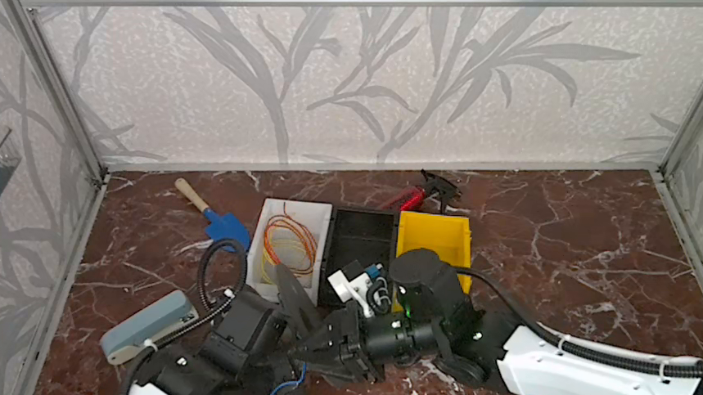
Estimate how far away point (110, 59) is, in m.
1.075
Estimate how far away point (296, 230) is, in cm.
109.1
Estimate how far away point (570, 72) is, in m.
1.119
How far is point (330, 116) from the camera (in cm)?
119.1
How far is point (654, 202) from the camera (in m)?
1.195
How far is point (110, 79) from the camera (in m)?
1.110
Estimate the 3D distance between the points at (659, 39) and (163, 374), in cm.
98.6
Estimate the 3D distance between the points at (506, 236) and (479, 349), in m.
0.545
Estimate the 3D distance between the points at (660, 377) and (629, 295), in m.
0.596
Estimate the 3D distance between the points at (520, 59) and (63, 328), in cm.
92.3
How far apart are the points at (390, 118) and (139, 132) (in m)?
0.506
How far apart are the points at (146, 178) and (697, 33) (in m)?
1.065
